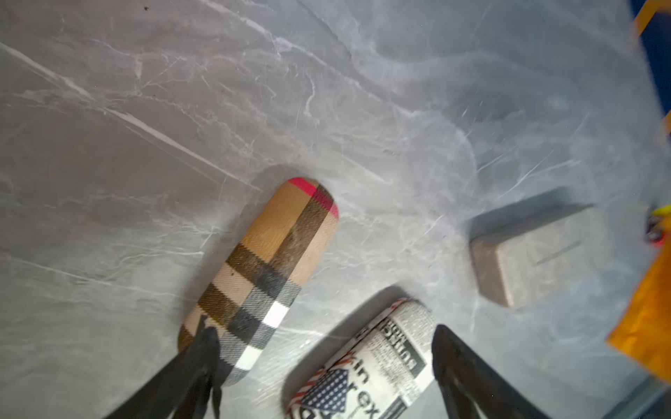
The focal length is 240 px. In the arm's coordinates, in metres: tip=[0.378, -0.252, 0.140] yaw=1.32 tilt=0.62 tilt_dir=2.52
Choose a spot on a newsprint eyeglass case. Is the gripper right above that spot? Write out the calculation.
Newsprint eyeglass case: pixel (381, 355)
Where the gripper would land: (300, 286)
Offset right in the image ≈ 0.068 m
Offset up in the image ≈ -0.057 m
Image right, in the arm's axes = (cos(yaw), sin(yaw)) = (cos(1.32), sin(1.32)) = (0.248, 0.969)
Image up, in the arm's axes = (-sin(yaw), cos(yaw)) = (-0.969, 0.248)
Move = offset right × image right + offset up × image up = 0.068 × (0.248, 0.969) + (-0.057) × (-0.969, 0.248) = (0.072, 0.052) m
New position = tip + move = (0.378, -0.252) + (0.072, 0.052) = (0.450, -0.200) m
Length of the move = √(0.072² + 0.052²) = 0.089 m
Lined up (within 0.02 m)? 0.089 ≥ 0.02, so no
